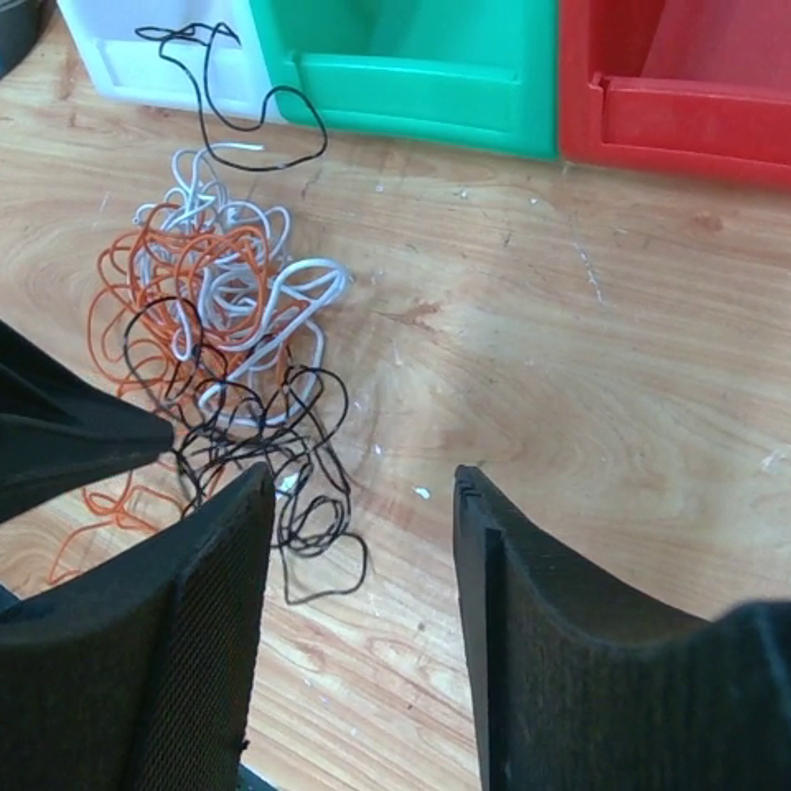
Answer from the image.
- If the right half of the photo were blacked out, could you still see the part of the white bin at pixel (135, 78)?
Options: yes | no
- yes
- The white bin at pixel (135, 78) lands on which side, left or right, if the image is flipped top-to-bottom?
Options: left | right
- left
